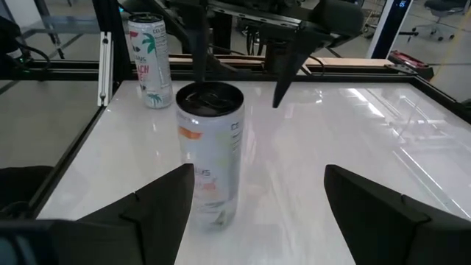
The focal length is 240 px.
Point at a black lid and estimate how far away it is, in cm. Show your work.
Pixel: (207, 99)
Opposite edges: (176, 99), (243, 99)
Apparent size = 243 - 176 = 67 px
Actual size ≈ 5.1 cm
Distance from the camera = focal length · actual size / apparent size = 240 · 5.1 / 67 = 18.3 cm
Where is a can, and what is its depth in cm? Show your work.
Pixel: (148, 34)
Opposite edges: (135, 62), (167, 58)
Apparent size = √((167 - 135)² + (62 - 58)²) = 32 px
Actual size ≈ 5.4 cm
Distance from the camera = focal length · actual size / apparent size = 240 · 5.4 / 32 = 40.5 cm
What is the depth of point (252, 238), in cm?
27.3
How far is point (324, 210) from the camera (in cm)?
31.0
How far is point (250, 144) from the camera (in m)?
0.41
